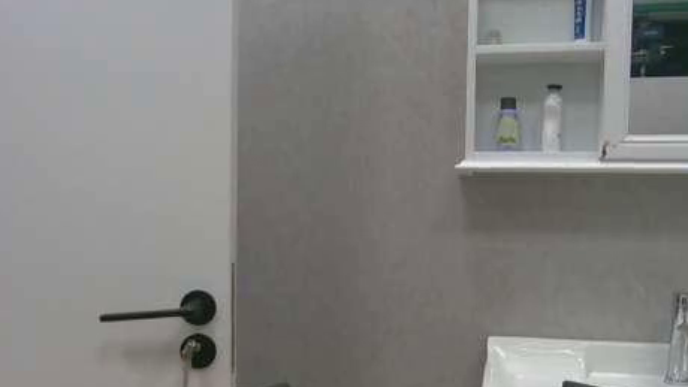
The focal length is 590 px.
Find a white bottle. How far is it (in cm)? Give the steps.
Pixel: (552, 112)
Edges: (551, 151), (553, 84)
Size in pixels = sqrt((553 - 551)^2 + (151 - 84)^2) = 67 px
Actual size ≈ 6.4 cm
Distance from the camera = focal length * actual size / size in pixels = 590 * 6.4 / 67 = 56.4 cm
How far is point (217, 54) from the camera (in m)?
0.526
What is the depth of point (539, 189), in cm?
62.9
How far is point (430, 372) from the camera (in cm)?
66.0
